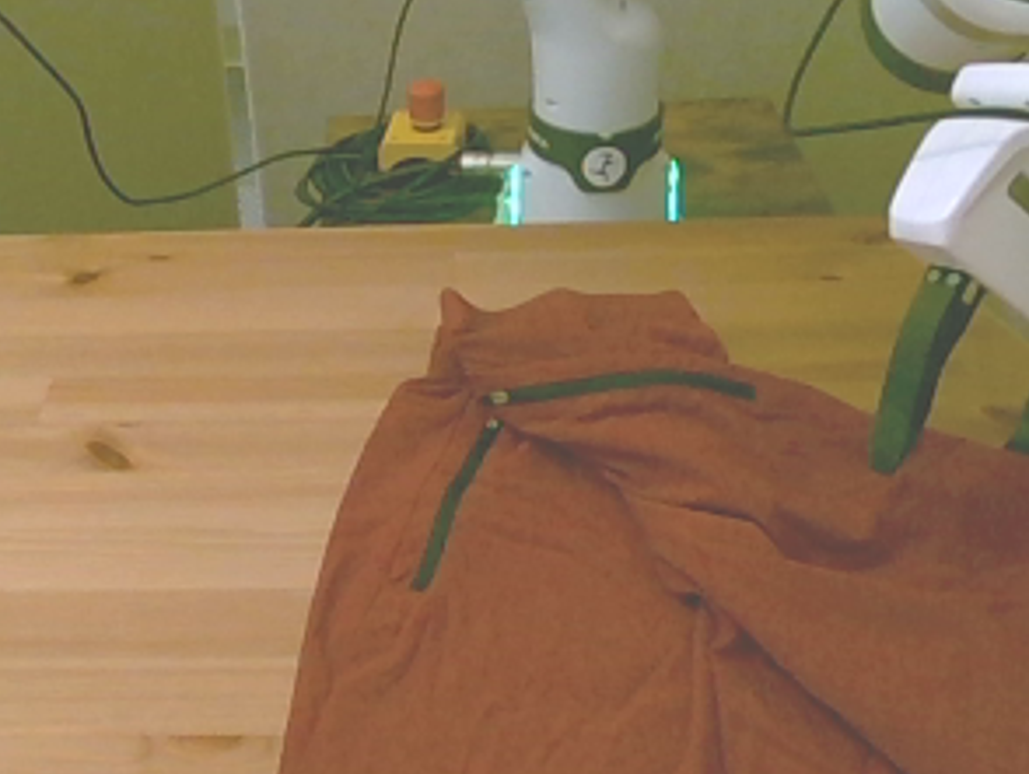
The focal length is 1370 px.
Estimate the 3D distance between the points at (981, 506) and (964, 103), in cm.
20.6
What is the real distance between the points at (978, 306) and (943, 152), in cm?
7.6
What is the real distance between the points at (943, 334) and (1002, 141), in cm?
9.3
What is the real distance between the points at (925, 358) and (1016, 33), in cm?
18.5
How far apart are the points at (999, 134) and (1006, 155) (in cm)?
1.1
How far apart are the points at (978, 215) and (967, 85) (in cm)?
7.3
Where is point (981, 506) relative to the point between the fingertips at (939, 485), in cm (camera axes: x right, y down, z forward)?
3.0, 1.3, 2.2
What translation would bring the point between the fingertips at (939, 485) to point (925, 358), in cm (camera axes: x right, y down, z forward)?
-1.9, -6.3, -3.0
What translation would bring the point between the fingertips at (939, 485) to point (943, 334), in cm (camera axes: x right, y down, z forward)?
-1.2, -7.5, -3.4
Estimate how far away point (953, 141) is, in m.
0.640
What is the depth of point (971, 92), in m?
0.661
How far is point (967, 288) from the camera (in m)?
0.648
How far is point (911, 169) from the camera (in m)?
0.651
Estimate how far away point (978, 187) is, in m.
0.625
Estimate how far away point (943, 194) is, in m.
0.627
